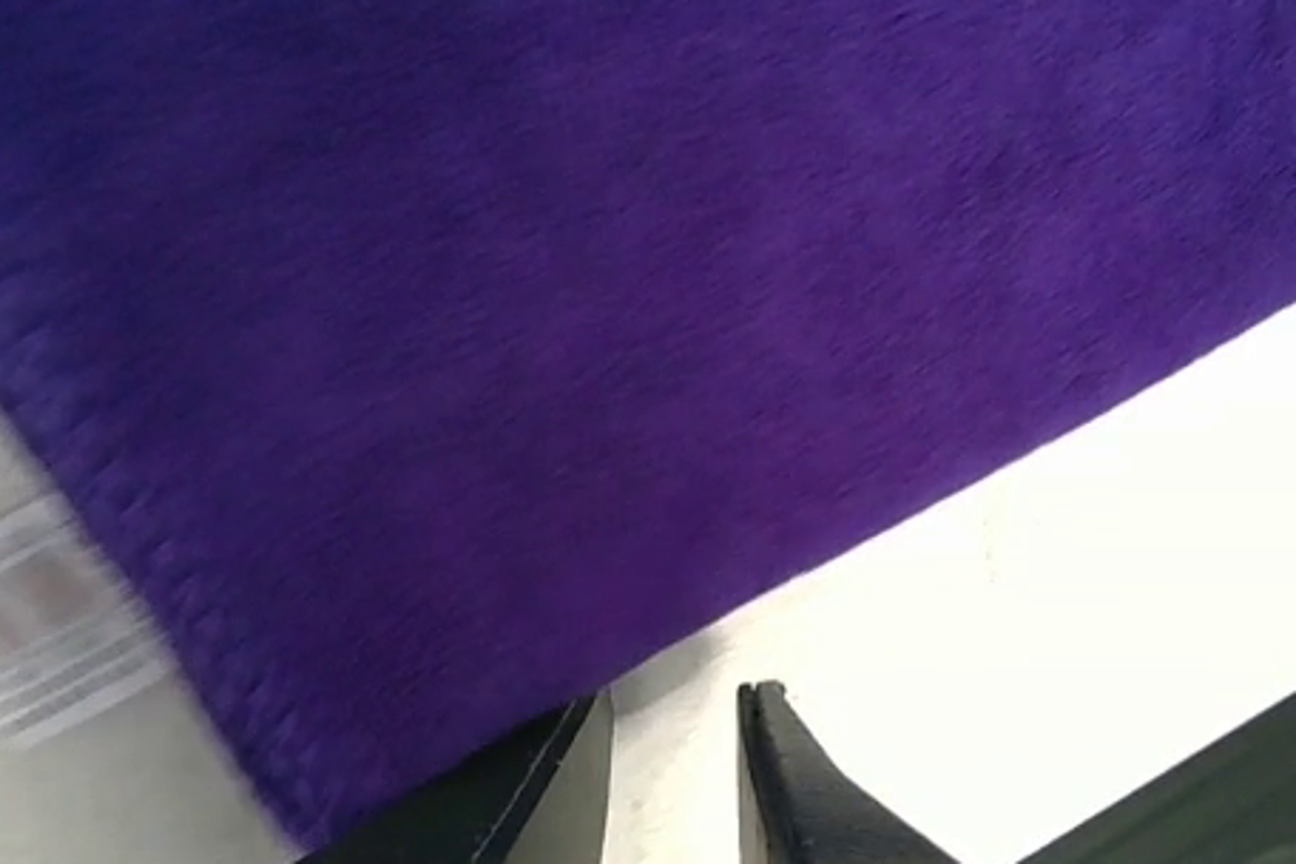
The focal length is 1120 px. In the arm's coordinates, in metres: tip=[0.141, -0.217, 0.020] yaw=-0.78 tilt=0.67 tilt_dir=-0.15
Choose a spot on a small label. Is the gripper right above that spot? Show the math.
Small label: pixel (24, 618)
Spot straight below the gripper: (632, 666)
Gap right in the picture: about -0.068 m
Gap up in the picture: about 0.031 m
Picture right, in the arm's axes = (cos(yaw), sin(yaw)) = (cos(-0.78), sin(-0.78)) = (0.711, -0.703)
Picture up, in the arm's axes = (-sin(yaw), cos(yaw)) = (0.703, 0.711)
Move = gap right * picture right + gap up * picture up = -0.068 * (0.711, -0.703) + 0.031 * (0.703, 0.711) = (-0.027, 0.070) m
New position = tip + move = (0.141, -0.217) + (-0.027, 0.070) = (0.114, -0.147) m
Distance to move = sqrt((-0.027)^2 + 0.070^2) = 0.075 m
Lined up (within 0.02 m)? 0.075 >= 0.02, so no
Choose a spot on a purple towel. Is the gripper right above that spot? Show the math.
Purple towel: pixel (473, 274)
Spot straight below the gripper: (632, 666)
Gap right in the picture: about -0.023 m
Gap up in the picture: about 0.062 m
Picture right, in the arm's axes = (cos(yaw), sin(yaw)) = (cos(-0.78), sin(-0.78)) = (0.711, -0.703)
Picture up, in the arm's axes = (-sin(yaw), cos(yaw)) = (0.703, 0.711)
Move = gap right * picture right + gap up * picture up = -0.023 * (0.711, -0.703) + 0.062 * (0.703, 0.711) = (0.027, 0.060) m
New position = tip + move = (0.141, -0.217) + (0.027, 0.060) = (0.168, -0.157) m
Distance to move = sqrt(0.027^2 + 0.060^2) = 0.066 m
Lined up (within 0.02 m)? 0.066 >= 0.02, so no
